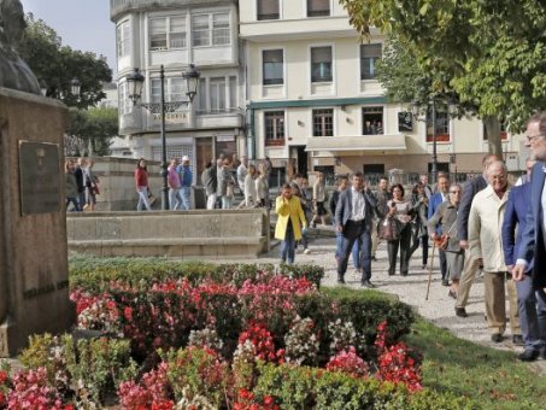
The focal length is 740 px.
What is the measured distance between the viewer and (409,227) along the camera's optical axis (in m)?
13.5

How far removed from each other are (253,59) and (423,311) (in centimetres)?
3503

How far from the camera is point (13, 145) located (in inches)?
192

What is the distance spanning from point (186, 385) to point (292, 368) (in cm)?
64

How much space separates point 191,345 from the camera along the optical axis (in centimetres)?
572

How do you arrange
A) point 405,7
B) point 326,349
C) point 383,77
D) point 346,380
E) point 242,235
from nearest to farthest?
point 346,380 → point 326,349 → point 405,7 → point 242,235 → point 383,77

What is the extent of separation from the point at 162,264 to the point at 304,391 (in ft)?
20.4

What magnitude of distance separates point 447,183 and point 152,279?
5.36 meters

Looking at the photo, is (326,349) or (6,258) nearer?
(6,258)

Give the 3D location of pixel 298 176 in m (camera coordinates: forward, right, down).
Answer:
(22.56, 0.77, -0.86)

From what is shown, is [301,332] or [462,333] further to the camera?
[462,333]

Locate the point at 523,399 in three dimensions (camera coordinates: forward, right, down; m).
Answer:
(5.65, 1.89, 1.47)

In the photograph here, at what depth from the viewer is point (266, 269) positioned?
9.12 metres

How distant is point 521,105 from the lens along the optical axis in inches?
568

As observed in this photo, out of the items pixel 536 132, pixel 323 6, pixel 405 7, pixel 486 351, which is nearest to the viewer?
pixel 536 132

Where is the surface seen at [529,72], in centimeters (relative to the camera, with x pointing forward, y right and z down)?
(1382, 475, -244)

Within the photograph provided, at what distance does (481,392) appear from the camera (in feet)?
18.9

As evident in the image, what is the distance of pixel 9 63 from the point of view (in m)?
5.14

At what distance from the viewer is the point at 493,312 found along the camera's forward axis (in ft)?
26.0

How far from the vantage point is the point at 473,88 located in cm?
1564

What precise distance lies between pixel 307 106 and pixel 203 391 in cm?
3878

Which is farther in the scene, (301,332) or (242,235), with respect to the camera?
(242,235)

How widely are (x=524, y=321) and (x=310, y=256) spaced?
985 cm
